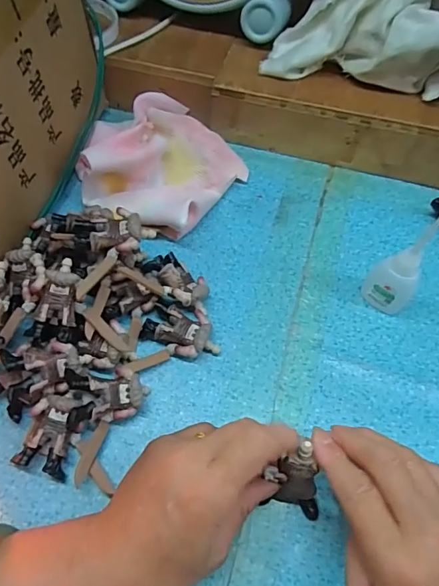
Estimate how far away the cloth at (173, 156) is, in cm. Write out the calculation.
Edges: (84, 205), (188, 109)
Actual size ≈ 13.0 cm
Size in the image = sqrt((188 - 84)^2 + (205 - 109)^2) = 142 px
Focal length ≈ 450 px
Distance = focal length * actual size / size in the image = 450 * 13.0 / 142 = 41.2 cm
